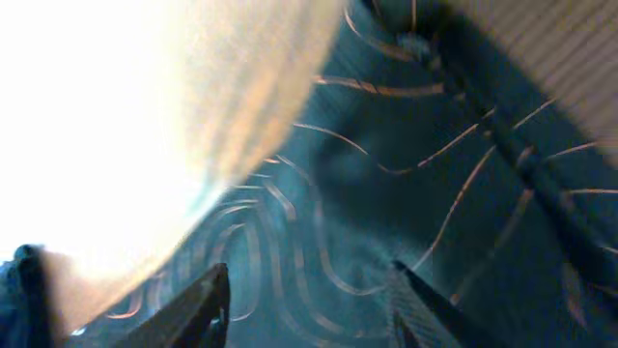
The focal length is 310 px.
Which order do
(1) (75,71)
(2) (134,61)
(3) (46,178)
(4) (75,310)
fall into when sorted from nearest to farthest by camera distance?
1. (2) (134,61)
2. (1) (75,71)
3. (4) (75,310)
4. (3) (46,178)

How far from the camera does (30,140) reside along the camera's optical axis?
0.52 m

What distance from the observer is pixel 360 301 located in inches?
5.27

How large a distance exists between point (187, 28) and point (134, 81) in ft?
0.29

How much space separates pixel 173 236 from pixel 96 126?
18.1 cm

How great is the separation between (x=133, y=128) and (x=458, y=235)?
0.27 meters

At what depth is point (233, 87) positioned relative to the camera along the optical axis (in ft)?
0.59

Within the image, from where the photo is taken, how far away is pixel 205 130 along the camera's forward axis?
201 millimetres

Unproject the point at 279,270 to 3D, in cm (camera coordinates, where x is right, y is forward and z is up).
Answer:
(-1.4, 16.5, -5.1)

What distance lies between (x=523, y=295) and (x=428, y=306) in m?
0.05

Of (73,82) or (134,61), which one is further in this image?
(73,82)

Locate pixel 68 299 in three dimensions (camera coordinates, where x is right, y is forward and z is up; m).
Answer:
(-0.333, 0.433, -0.177)

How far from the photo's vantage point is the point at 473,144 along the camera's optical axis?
0.10 metres

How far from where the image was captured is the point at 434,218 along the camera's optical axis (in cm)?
11.2

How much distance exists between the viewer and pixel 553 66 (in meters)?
0.09

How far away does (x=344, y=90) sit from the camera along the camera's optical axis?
0.440ft

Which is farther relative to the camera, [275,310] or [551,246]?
[275,310]

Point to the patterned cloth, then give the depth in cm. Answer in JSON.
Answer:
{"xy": [386, 193], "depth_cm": 12.4}
